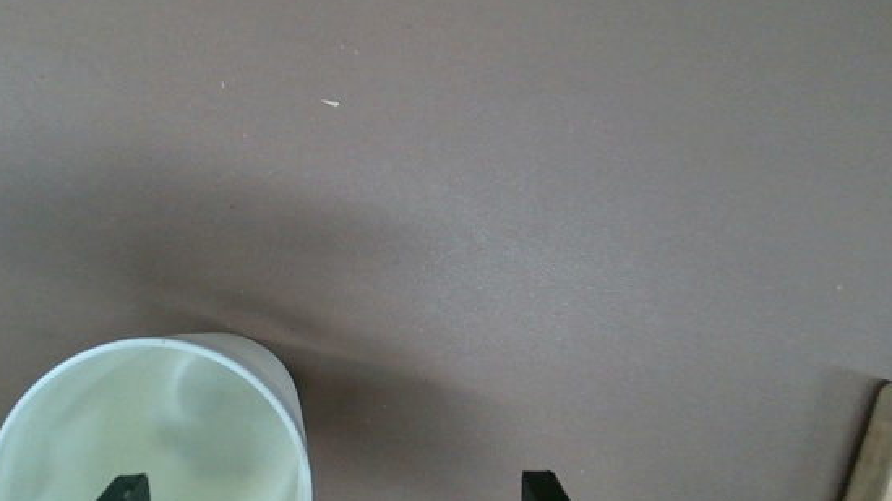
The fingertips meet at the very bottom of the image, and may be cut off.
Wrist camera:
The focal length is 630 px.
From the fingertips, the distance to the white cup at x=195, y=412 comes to 0.079 metres.
